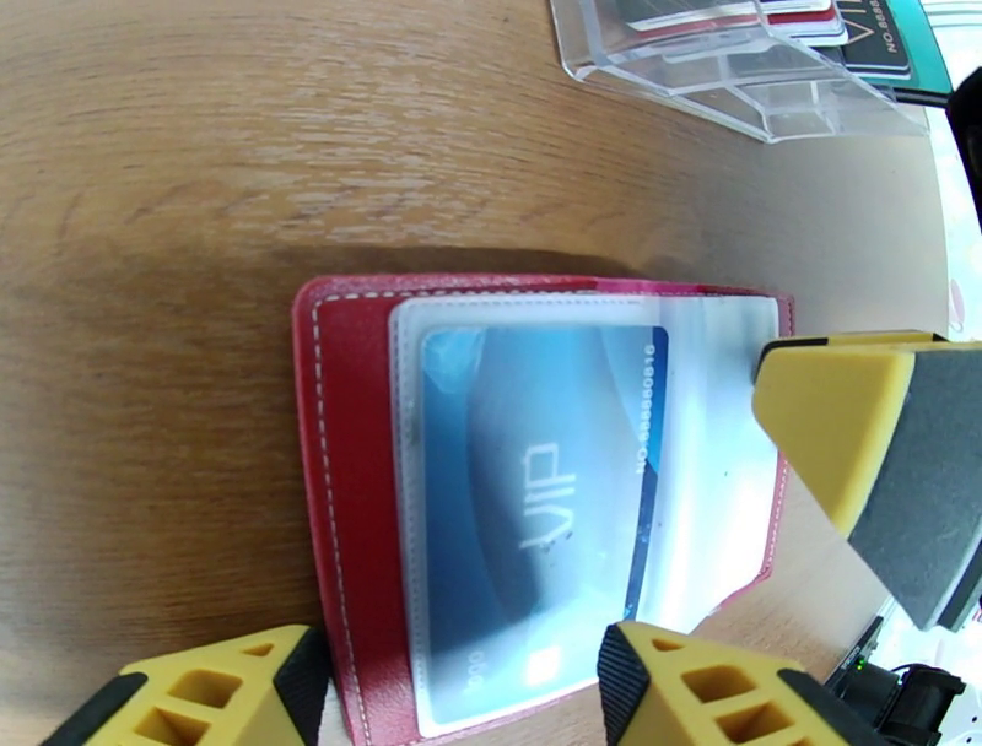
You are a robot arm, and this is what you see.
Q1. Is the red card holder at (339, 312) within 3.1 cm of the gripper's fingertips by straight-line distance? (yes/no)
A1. No.

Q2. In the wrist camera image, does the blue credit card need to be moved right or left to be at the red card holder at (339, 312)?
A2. left

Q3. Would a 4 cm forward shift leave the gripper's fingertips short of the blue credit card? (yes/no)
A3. No.

